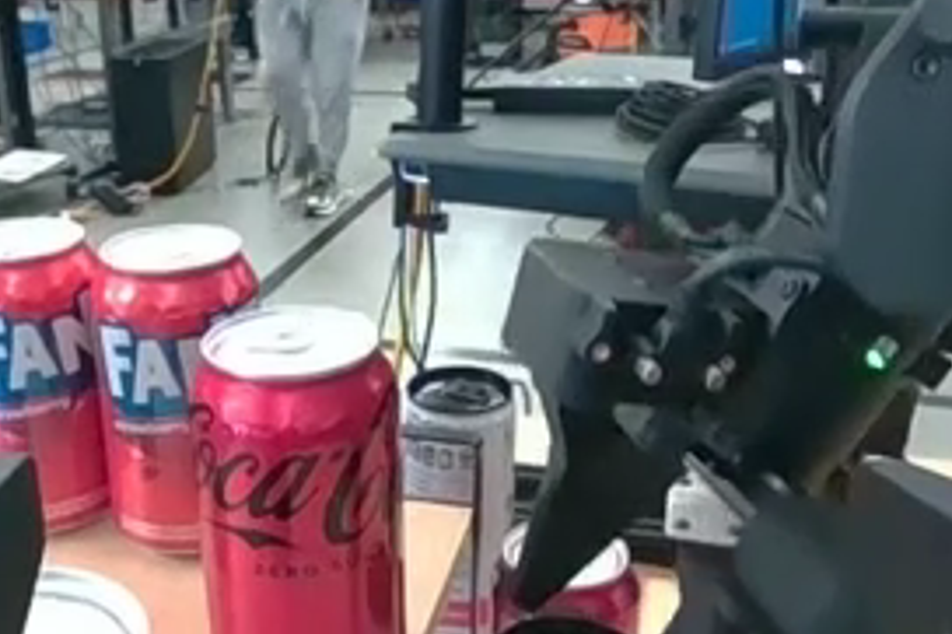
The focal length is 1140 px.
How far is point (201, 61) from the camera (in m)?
4.68
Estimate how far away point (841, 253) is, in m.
0.24
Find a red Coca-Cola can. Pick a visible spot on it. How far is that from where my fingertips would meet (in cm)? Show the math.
Where the fingertips would meet: at (451, 507), depth: about 11.0 cm
Red Coca-Cola can: at (292, 415), depth: about 32.6 cm
Ahead = object depth - fingertip depth = 32.6 - 11.0 = 21.6 cm
Right of the fingertips: about -2.6 cm
Down from the fingertips: about 1.2 cm
Straight-line distance = sqrt(ahead^2 + right^2 + down^2) = sqrt(21.6^2 + (-2.6)^2 + 1.2^2) = 21.8 cm
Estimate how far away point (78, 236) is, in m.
0.46
